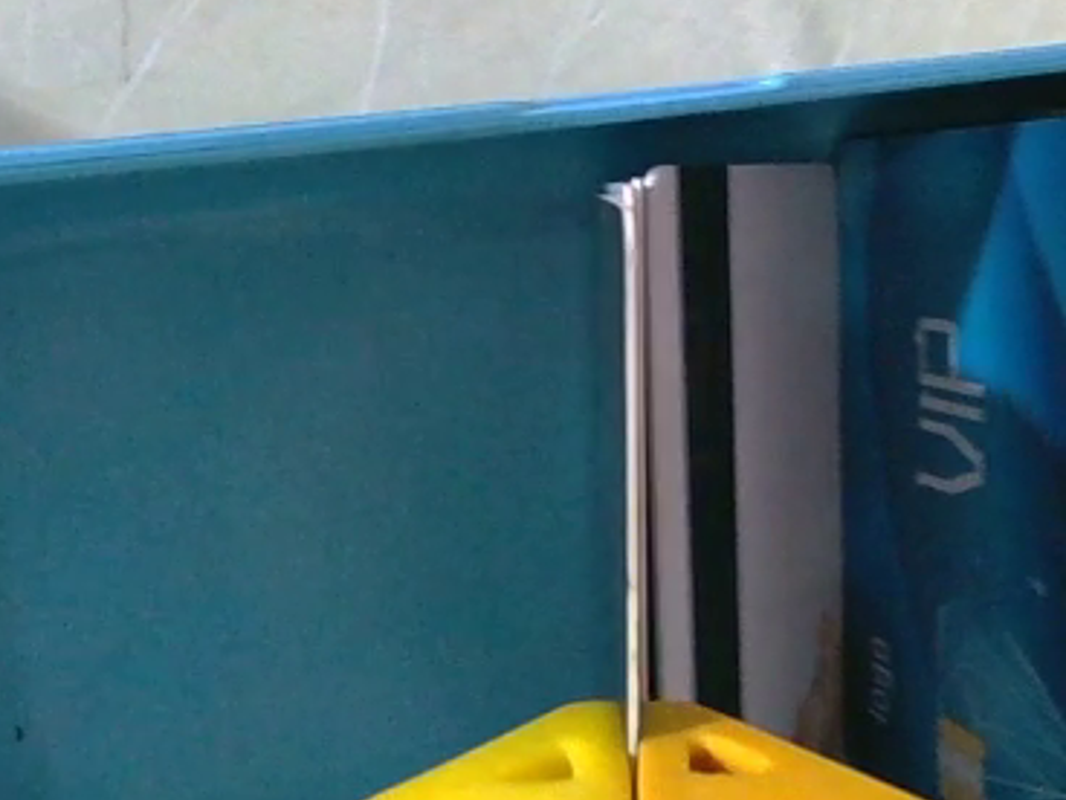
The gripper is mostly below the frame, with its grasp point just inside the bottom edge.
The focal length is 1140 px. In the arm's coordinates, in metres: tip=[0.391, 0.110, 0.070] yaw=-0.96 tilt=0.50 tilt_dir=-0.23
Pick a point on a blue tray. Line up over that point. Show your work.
Blue tray: pixel (163, 479)
Spot straight below the gripper: (468, 572)
Gap right in the image: about -0.036 m
Gap up in the image: about 0.015 m
Image right, in the arm's axes = (cos(yaw), sin(yaw)) = (cos(-0.96), sin(-0.96)) = (0.574, -0.819)
Image up, in the arm's axes = (-sin(yaw), cos(yaw)) = (0.819, 0.574)
Move = gap right * image right + gap up * image up = -0.036 * (0.574, -0.819) + 0.015 * (0.819, 0.574) = (-0.008, 0.038) m
Target = tip + move = (0.391, 0.110) + (-0.008, 0.038) = (0.383, 0.148) m
Length of the move = sqrt((-0.008)^2 + 0.038^2) = 0.039 m
Lined up before the move (within 0.02 m)? 0.039 >= 0.02, so no
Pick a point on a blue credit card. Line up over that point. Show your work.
Blue credit card: pixel (995, 242)
Spot straight below the gripper: (468, 572)
Gap right in the image: about 0.046 m
Gap up in the image: about 0.042 m
Image right, in the arm's axes = (cos(yaw), sin(yaw)) = (cos(-0.96), sin(-0.96)) = (0.574, -0.819)
Image up, in the arm's axes = (-sin(yaw), cos(yaw)) = (0.819, 0.574)
Move = gap right * image right + gap up * image up = 0.046 * (0.574, -0.819) + 0.042 * (0.819, 0.574) = (0.061, -0.014) m
Target = tip + move = (0.391, 0.110) + (0.061, -0.014) = (0.452, 0.096) m
Length of the move = sqrt(0.061^2 + (-0.014)^2) = 0.063 m
Lined up before the move (within 0.02 m)? 0.063 >= 0.02, so no
